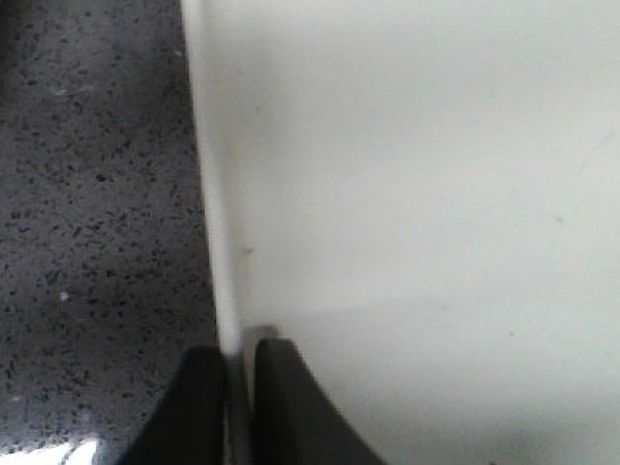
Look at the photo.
Which sits further from the lens, point (614, 116) or point (262, 334)? Answer: Point (614, 116).
For point (444, 242) and point (10, 394), which is farther from the camera? Answer: Point (10, 394).
Please tell me the depth of point (219, 437) as seen from the camera. Measure in millimeters. Answer: 91 millimeters.
How far back from the lens is point (49, 401)? Measure in millimeters. Answer: 235 millimeters.
Please estimate how far point (614, 116) lies from point (444, 242). Measure in millimeters. Answer: 48 millimeters.
Please report the distance between the lens and point (206, 431). Measure in millimeters. Answer: 88 millimeters.
Length of the straight line joining point (262, 334) and point (219, 437)? Measure in millimeters. Answer: 43 millimeters.
